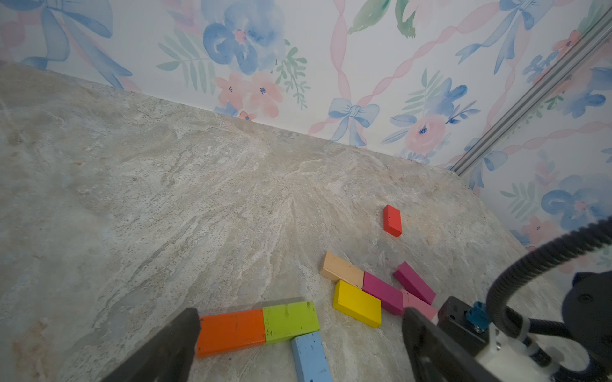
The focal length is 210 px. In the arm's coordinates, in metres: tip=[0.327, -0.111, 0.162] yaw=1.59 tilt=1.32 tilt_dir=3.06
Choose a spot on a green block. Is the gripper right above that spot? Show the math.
Green block: at (290, 320)
Where the gripper would land: (243, 380)
Offset right in the picture ≈ 0.036 m
Offset up in the picture ≈ 0.045 m
Picture right, in the arm's axes = (cos(yaw), sin(yaw)) = (cos(1.59), sin(1.59)) = (-0.019, 1.000)
Picture up, in the arm's axes = (-sin(yaw), cos(yaw)) = (-1.000, -0.019)
Move = offset right × picture right + offset up × picture up = 0.036 × (-0.019, 1.000) + 0.045 × (-1.000, -0.019) = (-0.046, 0.035) m
New position = tip + move = (0.327, -0.111) + (-0.046, 0.035) = (0.281, -0.076) m
Distance to move = √((-0.046)² + 0.035²) = 0.058 m
Lined up (within 0.02 m)? 0.058 ≥ 0.02, so no
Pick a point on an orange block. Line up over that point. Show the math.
Orange block: at (231, 332)
Where the gripper would land: (243, 380)
Offset right in the picture ≈ -0.019 m
Offset up in the picture ≈ 0.029 m
Picture right, in the arm's axes = (cos(yaw), sin(yaw)) = (cos(1.59), sin(1.59)) = (-0.019, 1.000)
Picture up, in the arm's axes = (-sin(yaw), cos(yaw)) = (-1.000, -0.019)
Move = offset right × picture right + offset up × picture up = -0.019 × (-0.019, 1.000) + 0.029 × (-1.000, -0.019) = (-0.029, -0.020) m
New position = tip + move = (0.327, -0.111) + (-0.029, -0.020) = (0.298, -0.131) m
Distance to move = √((-0.029)² + (-0.020)²) = 0.035 m
Already lined up (within 0.02 m)? 0.035 ≥ 0.02, so no
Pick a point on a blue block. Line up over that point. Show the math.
Blue block: at (311, 358)
Where the gripper would land: (243, 380)
Offset right in the picture ≈ 0.059 m
Offset up in the picture ≈ 0.017 m
Picture right, in the arm's axes = (cos(yaw), sin(yaw)) = (cos(1.59), sin(1.59)) = (-0.019, 1.000)
Picture up, in the arm's axes = (-sin(yaw), cos(yaw)) = (-1.000, -0.019)
Move = offset right × picture right + offset up × picture up = 0.059 × (-0.019, 1.000) + 0.017 × (-1.000, -0.019) = (-0.018, 0.059) m
New position = tip + move = (0.327, -0.111) + (-0.018, 0.059) = (0.309, -0.052) m
Distance to move = √((-0.018)² + 0.059²) = 0.062 m
Already lined up (within 0.02 m)? 0.062 ≥ 0.02, so no
